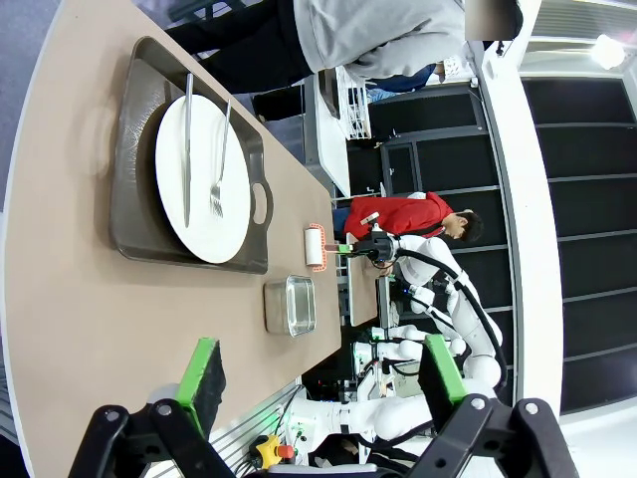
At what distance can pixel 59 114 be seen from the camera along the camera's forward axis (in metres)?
0.28

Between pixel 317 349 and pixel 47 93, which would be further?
pixel 317 349

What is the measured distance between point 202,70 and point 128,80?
0.22m

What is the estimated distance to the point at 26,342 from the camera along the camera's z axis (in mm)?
230

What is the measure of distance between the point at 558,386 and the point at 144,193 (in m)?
4.74

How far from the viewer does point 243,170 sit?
24.84 inches

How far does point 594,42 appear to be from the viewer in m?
3.13

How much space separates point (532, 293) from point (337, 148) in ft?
11.03

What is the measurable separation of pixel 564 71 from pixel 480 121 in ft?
4.91

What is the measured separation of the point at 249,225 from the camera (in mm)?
673

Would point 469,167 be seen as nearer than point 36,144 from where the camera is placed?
No

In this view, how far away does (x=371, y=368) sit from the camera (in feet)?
7.96

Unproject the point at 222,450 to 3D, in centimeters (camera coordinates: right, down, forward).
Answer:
(-21.7, 47.0, 71.5)

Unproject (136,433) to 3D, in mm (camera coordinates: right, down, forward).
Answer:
(-55, 57, 90)

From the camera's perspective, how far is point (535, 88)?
3.85m

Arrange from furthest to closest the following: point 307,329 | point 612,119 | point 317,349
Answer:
1. point 612,119
2. point 317,349
3. point 307,329

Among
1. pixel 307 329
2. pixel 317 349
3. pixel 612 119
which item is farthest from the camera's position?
pixel 612 119

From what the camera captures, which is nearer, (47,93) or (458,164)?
(47,93)

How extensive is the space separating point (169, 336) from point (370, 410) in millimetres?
858

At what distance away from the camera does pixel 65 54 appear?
27.6cm

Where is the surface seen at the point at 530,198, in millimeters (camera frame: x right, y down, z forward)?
(2551, -550, 3810)

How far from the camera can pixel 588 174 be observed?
354.9 cm

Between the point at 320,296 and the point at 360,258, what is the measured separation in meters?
1.58
